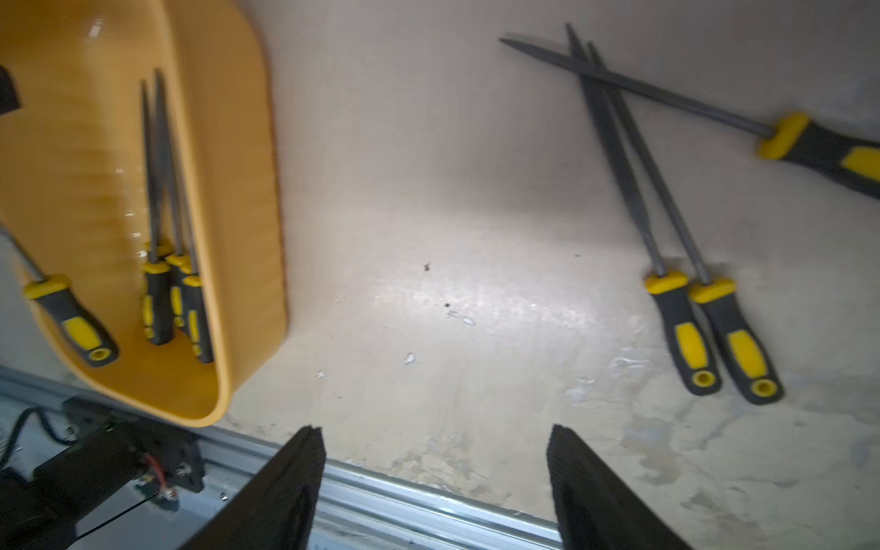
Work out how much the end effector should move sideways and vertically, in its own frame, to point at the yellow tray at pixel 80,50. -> In the gripper's frame, pointing the fingers straight at the yellow tray at pixel 80,50 calls for a shift of 23.5 cm left and 11.9 cm up.
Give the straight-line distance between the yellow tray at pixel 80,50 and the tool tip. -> About 31.7 cm from the yellow tray at pixel 80,50.
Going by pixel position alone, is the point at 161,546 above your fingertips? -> No.
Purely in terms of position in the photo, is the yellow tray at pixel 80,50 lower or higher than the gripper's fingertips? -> The yellow tray at pixel 80,50 is higher in the photo.
